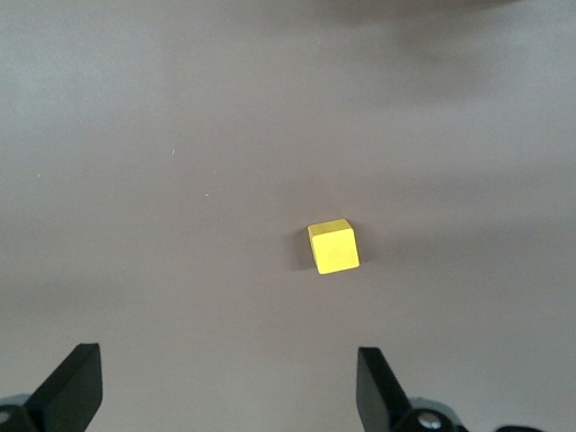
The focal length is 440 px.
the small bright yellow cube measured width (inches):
2.1
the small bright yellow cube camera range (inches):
20.3
